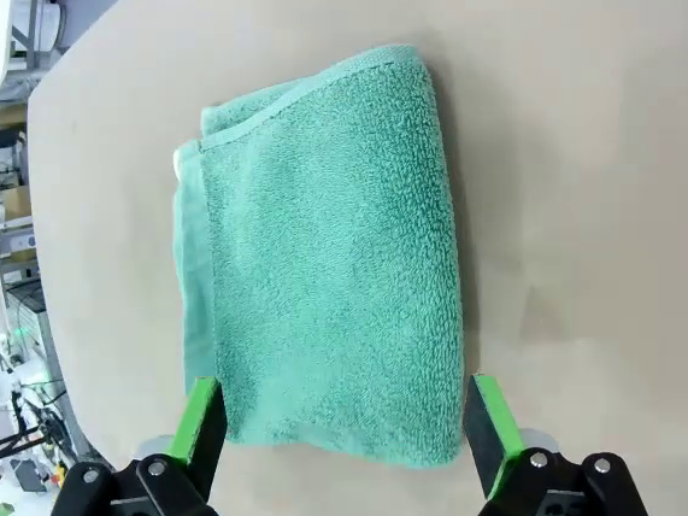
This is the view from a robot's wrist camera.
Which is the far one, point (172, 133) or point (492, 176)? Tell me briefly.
Comparing point (492, 176) and point (172, 133), the more distant object is point (172, 133).

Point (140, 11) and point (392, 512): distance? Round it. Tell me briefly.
Going straight from point (140, 11) to point (392, 512) covers 42 centimetres.

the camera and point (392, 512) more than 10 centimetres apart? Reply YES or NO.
YES

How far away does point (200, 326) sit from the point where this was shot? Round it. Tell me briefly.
The range from the camera to point (200, 326) is 26 centimetres.

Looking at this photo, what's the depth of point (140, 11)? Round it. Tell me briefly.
The distance between the lens and point (140, 11) is 30 centimetres.

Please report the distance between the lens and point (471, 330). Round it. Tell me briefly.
From the lens, point (471, 330) is about 18 centimetres away.

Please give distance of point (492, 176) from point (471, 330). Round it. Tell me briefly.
The distance of point (492, 176) from point (471, 330) is about 7 centimetres.

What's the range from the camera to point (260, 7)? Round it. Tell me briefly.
In camera coordinates, point (260, 7) has a depth of 22 centimetres.

